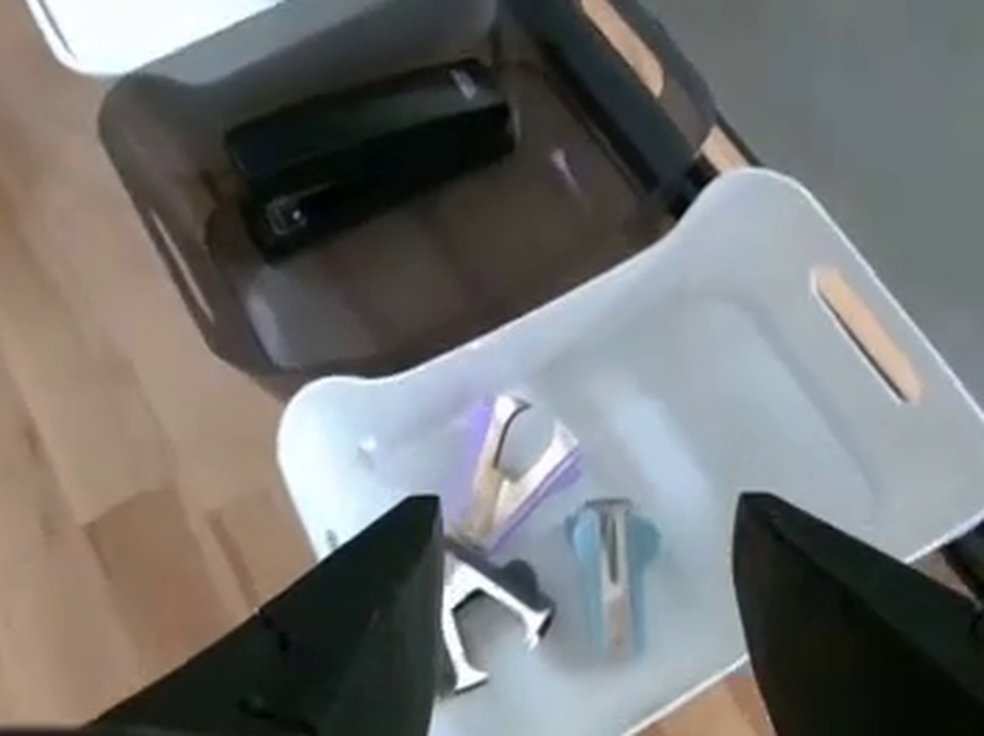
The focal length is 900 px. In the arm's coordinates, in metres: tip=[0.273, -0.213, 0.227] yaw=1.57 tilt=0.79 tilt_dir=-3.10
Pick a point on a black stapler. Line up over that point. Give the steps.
Black stapler: at (374, 151)
Spot straight below the gripper: (569, 700)
Error right in the picture ≈ -0.076 m
Error up in the picture ≈ 0.205 m
Picture right, in the arm's axes = (cos(yaw), sin(yaw)) = (cos(1.57), sin(1.57)) = (0.001, 1.000)
Picture up, in the arm's axes = (-sin(yaw), cos(yaw)) = (-1.000, 0.001)
Move = error right × picture right + error up × picture up = -0.076 × (0.001, 1.000) + 0.205 × (-1.000, 0.001) = (-0.205, -0.076) m
Goal = tip + move = (0.273, -0.213) + (-0.205, -0.076) = (0.068, -0.289) m
Length of the move = √((-0.205)² + (-0.076)²) = 0.219 m
Already lined up (within 0.02 m)? 0.219 ≥ 0.02, so no
